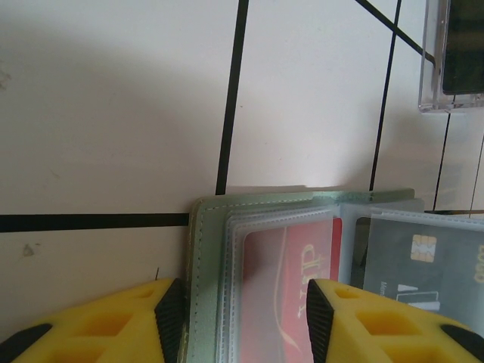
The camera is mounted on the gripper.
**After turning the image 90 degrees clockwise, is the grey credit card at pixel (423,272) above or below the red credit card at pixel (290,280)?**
below

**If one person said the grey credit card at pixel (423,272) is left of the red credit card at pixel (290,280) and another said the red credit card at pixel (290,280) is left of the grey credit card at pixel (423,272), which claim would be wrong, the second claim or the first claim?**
the first claim

